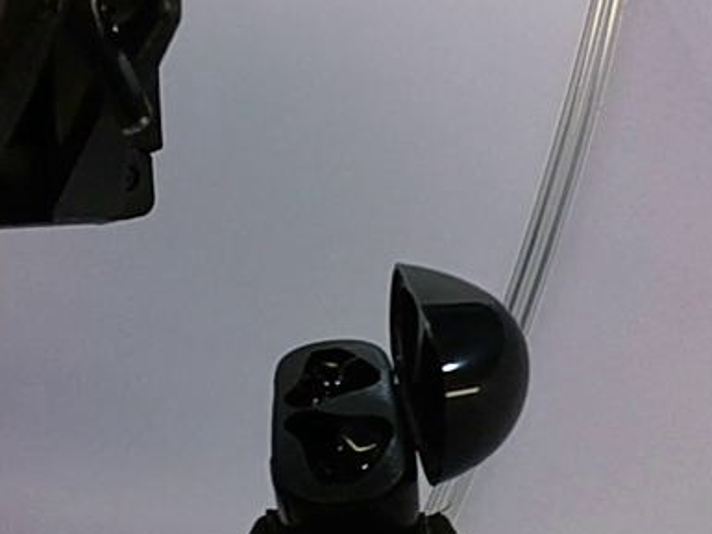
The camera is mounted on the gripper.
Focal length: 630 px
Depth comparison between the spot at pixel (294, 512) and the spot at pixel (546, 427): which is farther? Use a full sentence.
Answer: Between the spot at pixel (294, 512) and the spot at pixel (546, 427), the greater distance from the camera belongs to the spot at pixel (546, 427).
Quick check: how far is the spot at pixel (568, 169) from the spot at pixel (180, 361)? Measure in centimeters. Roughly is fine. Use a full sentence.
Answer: The spot at pixel (180, 361) lies at a distance from the spot at pixel (568, 169) of about 49 cm.
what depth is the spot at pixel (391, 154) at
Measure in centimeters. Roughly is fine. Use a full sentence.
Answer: Seen from the camera, the spot at pixel (391, 154) lies at a depth of 64 cm.
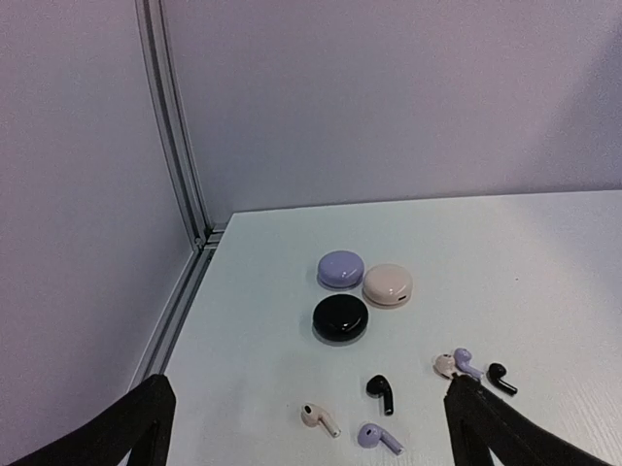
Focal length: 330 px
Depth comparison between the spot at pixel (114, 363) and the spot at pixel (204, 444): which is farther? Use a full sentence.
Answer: Between the spot at pixel (114, 363) and the spot at pixel (204, 444), the greater distance from the camera belongs to the spot at pixel (114, 363).
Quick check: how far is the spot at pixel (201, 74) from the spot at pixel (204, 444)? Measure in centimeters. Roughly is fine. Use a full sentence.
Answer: The spot at pixel (204, 444) lies at a distance from the spot at pixel (201, 74) of about 43 cm.
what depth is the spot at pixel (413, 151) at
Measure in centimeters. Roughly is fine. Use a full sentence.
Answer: Seen from the camera, the spot at pixel (413, 151) lies at a depth of 46 cm.
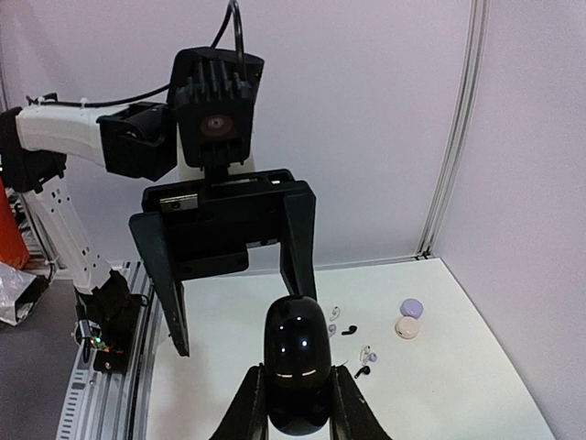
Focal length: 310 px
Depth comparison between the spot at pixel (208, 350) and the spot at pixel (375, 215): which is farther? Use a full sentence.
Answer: Between the spot at pixel (208, 350) and the spot at pixel (375, 215), the greater distance from the camera belongs to the spot at pixel (375, 215).
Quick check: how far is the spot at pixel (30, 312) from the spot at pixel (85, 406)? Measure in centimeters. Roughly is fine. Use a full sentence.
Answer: The spot at pixel (85, 406) lies at a distance from the spot at pixel (30, 312) of about 30 cm.
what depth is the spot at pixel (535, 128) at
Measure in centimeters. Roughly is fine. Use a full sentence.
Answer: Seen from the camera, the spot at pixel (535, 128) lies at a depth of 44 cm.
